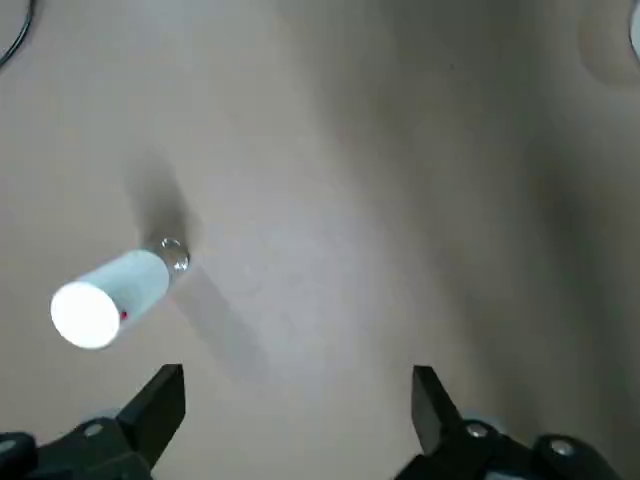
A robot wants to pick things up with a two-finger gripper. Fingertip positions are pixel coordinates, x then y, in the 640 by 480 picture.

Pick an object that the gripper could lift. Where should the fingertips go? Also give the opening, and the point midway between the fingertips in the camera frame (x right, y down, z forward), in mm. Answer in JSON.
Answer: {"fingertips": [[75, 268], [133, 338]], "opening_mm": 83, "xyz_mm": [-203, 55, 362]}

